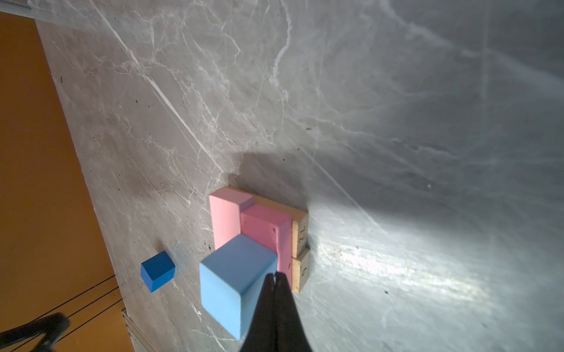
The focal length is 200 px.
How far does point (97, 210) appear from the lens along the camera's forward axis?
45.2 cm

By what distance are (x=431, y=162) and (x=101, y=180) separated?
0.499 metres

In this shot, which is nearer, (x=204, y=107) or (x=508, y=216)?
(x=508, y=216)

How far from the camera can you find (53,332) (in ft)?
0.568

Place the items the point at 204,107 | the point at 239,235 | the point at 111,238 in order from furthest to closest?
the point at 111,238 > the point at 204,107 > the point at 239,235

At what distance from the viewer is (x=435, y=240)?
92 millimetres

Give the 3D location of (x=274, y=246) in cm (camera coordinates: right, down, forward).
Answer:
(-0.1, 4.0, 11.1)

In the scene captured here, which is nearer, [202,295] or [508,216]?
[508,216]

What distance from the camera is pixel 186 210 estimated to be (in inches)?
8.65

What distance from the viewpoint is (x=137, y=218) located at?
316 millimetres

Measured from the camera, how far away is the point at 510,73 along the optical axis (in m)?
0.069

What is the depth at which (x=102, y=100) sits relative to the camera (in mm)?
289

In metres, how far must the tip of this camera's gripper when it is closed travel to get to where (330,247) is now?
0.047

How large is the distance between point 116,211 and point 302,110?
0.420m

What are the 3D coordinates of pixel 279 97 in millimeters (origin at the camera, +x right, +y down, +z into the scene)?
(2, -43, 122)

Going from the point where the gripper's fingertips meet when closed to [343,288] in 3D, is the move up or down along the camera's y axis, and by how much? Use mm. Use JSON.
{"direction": "down", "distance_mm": 20}

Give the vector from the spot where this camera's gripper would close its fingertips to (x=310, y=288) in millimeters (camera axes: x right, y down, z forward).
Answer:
(26, 29, 48)

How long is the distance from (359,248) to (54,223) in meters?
0.635

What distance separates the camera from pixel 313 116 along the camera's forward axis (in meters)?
0.112

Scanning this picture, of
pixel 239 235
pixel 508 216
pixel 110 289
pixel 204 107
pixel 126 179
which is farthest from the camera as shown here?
pixel 110 289

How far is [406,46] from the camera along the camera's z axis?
83 mm

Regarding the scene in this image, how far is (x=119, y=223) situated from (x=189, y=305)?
0.709 feet

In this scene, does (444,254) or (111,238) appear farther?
(111,238)

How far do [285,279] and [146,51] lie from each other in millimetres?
230

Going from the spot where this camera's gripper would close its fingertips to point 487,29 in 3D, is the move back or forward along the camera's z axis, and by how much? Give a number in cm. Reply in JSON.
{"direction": "back", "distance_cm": 2.5}

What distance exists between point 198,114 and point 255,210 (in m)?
0.100

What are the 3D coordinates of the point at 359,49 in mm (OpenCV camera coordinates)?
(39, -53, 92)
